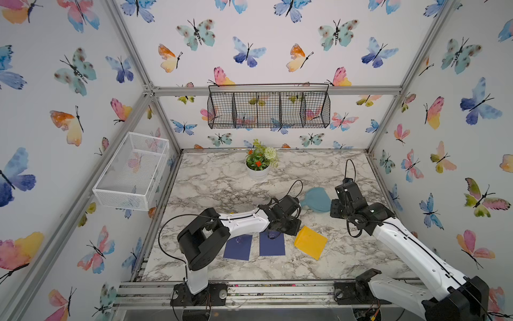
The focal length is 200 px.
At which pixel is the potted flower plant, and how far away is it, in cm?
(259, 159), 97.3 cm
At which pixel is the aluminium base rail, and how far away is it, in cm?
(261, 293), 76.7 cm
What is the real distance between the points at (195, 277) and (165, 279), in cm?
32.5
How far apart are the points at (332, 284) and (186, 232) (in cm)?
61.6
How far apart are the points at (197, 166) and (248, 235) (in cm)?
51.6
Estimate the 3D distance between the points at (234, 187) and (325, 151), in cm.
59.2
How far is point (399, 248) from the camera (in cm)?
48.1
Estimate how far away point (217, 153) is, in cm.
122.7
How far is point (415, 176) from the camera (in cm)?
89.7
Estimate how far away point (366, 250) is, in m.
0.86
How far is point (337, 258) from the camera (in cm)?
85.7
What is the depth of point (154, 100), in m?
0.97
